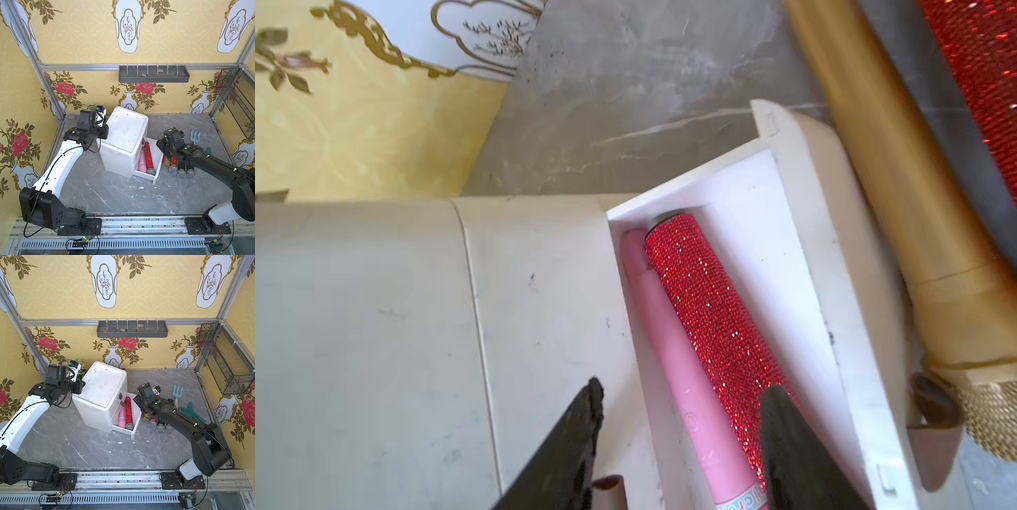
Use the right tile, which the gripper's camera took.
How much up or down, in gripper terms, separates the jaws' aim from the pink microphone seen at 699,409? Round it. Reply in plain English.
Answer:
Nudge it 0.11 m down.
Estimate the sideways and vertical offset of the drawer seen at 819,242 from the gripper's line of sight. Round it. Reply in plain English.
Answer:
Approximately 0.06 m to the right and 0.01 m up.
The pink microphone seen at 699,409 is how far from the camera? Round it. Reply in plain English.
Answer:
Roughly 0.21 m.
